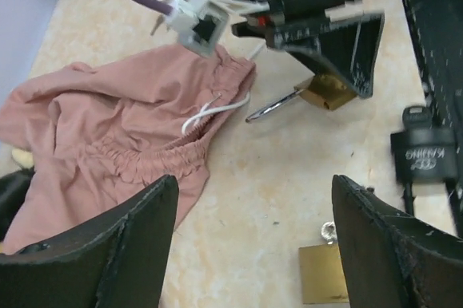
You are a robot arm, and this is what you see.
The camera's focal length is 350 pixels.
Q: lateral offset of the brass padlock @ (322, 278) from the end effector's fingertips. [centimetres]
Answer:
Around 6.0 cm to the right.
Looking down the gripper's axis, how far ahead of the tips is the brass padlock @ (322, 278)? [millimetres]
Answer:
22 mm along the approach axis.
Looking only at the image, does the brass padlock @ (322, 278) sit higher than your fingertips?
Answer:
No.
